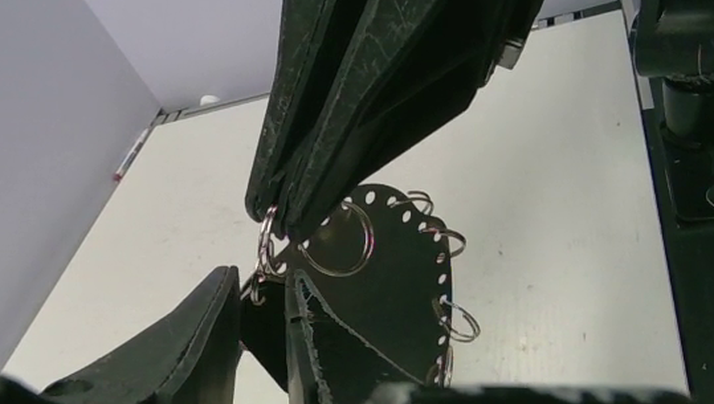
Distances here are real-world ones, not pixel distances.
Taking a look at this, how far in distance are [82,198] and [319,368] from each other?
0.882 metres

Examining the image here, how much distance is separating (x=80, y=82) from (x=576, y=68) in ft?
2.327

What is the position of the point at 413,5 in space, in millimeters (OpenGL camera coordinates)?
(13, 46, -137)

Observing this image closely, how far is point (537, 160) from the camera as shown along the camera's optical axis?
22.45 inches

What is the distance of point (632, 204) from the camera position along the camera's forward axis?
19.56 inches

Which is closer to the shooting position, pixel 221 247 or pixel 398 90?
pixel 398 90

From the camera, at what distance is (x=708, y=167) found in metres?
0.483

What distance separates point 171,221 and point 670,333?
1.842ft

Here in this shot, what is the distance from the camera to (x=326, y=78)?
15.3cm

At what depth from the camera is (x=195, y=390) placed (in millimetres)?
79

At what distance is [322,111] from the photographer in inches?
5.93

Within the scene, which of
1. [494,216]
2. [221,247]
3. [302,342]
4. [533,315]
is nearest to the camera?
[302,342]

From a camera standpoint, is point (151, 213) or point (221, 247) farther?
point (151, 213)

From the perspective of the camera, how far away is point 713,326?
402 mm

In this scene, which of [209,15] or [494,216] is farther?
[209,15]

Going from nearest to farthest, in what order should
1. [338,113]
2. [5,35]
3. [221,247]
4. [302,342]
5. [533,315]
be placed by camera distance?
1. [302,342]
2. [338,113]
3. [533,315]
4. [221,247]
5. [5,35]

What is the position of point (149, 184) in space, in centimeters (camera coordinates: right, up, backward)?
(-31.1, 2.6, -82.6)

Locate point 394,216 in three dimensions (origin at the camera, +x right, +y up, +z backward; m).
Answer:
(0.011, -0.005, -0.181)

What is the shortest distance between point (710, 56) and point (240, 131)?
0.579 m

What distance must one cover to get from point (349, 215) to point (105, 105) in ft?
2.844

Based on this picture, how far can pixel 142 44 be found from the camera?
3.078 feet

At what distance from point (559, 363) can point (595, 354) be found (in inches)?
0.95

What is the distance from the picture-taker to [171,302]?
623 millimetres
